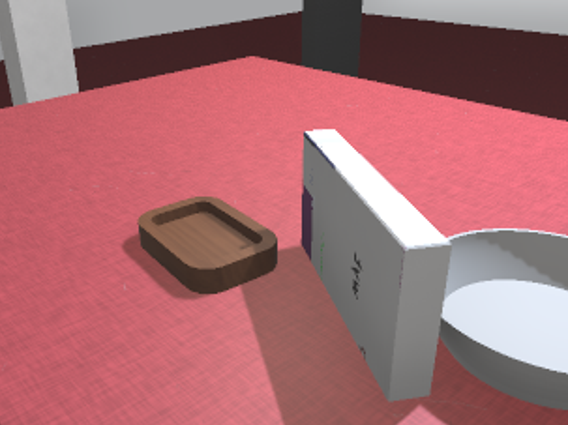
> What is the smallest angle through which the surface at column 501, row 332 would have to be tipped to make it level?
0°
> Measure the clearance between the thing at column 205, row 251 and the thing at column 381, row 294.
0.019 meters
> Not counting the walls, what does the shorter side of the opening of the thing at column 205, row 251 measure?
0.043 meters
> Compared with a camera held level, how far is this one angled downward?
27°
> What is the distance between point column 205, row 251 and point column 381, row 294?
0.129 meters
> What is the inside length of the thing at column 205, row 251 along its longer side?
0.068 meters
